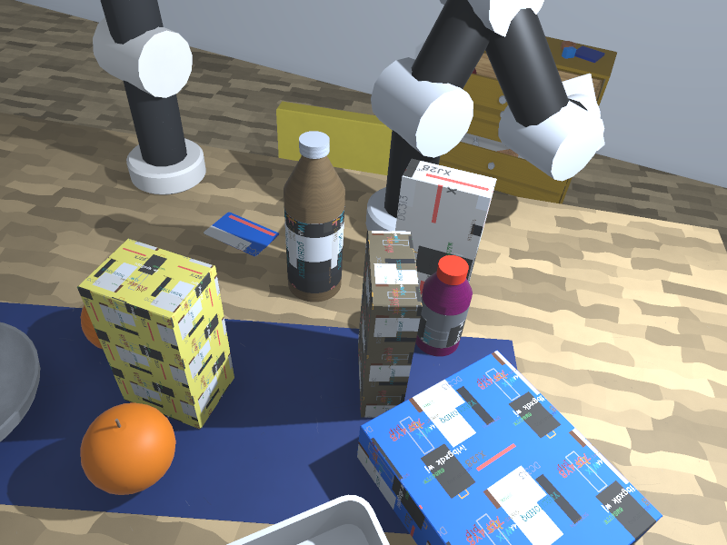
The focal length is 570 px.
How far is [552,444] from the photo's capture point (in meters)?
0.495

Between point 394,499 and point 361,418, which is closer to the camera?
point 394,499

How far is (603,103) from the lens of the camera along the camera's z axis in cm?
255.4

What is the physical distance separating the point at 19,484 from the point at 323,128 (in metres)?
1.816

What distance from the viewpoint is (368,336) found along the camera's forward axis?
1.584 feet

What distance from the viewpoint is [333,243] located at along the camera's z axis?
62.4cm

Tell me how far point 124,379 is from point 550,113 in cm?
52.6

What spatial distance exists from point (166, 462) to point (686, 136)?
8.770 feet

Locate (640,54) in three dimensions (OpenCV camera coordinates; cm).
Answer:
(115.1, -90.9, 237.1)

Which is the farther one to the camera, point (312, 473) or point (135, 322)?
point (312, 473)

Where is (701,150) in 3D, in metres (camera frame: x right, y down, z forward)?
(1.487, -0.539, 2.510)

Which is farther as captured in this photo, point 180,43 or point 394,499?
point 180,43

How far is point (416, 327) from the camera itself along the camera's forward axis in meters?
0.473

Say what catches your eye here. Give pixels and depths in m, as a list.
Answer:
- bottle (444, 307): 0.573 m
- card (242, 233): 0.755 m
- box (497, 467): 0.477 m

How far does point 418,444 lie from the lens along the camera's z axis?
0.488 m

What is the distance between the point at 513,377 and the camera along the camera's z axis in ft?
1.787

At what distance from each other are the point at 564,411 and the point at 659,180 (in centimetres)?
236.1

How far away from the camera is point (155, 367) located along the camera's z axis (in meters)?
0.496
